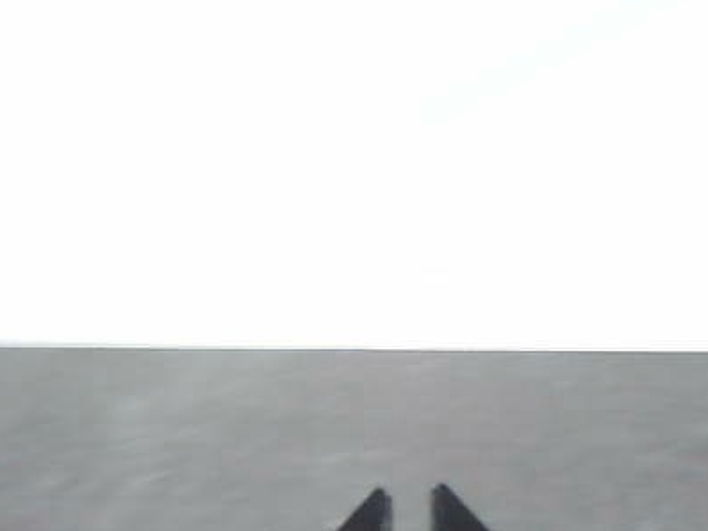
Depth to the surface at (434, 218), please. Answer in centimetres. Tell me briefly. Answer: The distance between the lens and the surface at (434, 218) is 76.2 cm.
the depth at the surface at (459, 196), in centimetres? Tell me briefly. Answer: Seen from the camera, the surface at (459, 196) lies at a depth of 75.2 cm.
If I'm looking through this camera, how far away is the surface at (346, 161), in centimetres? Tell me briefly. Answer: Measured from the camera, the surface at (346, 161) is 74.9 cm away.
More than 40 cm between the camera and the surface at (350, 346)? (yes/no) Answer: Yes.
